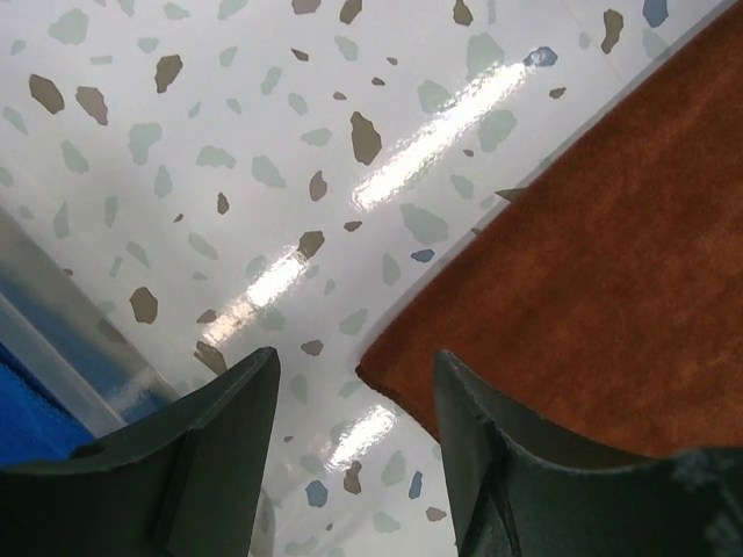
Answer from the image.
Looking down the gripper's axis, the fingertips are behind the rust towel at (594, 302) by 2 in.
The lateral offset of the rust towel from the gripper fingertips is 5 in right.
